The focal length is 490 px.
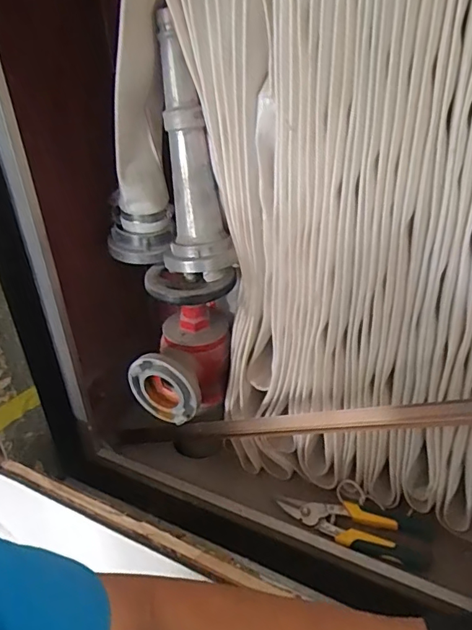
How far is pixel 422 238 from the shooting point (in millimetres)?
490

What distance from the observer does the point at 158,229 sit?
2.253 ft

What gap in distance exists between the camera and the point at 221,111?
0.540 metres

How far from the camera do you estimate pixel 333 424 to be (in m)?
0.540

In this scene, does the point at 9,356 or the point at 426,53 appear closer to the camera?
the point at 426,53

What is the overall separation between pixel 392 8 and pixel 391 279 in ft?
0.819

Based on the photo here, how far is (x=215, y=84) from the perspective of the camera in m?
0.525

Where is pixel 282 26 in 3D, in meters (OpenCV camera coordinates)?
(0.041, -0.256, 0.437)

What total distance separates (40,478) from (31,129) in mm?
661

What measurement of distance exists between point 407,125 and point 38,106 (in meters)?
0.673

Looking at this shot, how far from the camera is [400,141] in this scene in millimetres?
442

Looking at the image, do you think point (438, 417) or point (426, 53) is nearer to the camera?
point (426, 53)

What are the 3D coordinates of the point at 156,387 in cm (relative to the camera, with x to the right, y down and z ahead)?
(-10.9, 9.9, 67.3)

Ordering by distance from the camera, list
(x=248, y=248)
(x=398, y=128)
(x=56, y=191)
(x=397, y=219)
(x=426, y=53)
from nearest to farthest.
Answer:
(x=426, y=53)
(x=398, y=128)
(x=397, y=219)
(x=248, y=248)
(x=56, y=191)

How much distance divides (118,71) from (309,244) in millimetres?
277

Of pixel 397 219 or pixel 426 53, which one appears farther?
pixel 397 219

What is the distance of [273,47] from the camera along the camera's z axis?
0.451 m

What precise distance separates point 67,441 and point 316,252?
2.775ft

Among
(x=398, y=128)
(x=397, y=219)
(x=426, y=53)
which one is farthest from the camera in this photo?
(x=397, y=219)

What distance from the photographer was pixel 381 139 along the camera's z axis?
1.454ft

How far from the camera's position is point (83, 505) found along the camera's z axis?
1.892ft

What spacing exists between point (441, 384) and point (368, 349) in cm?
8.7

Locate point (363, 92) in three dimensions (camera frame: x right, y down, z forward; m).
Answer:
(0.111, -0.194, 0.428)
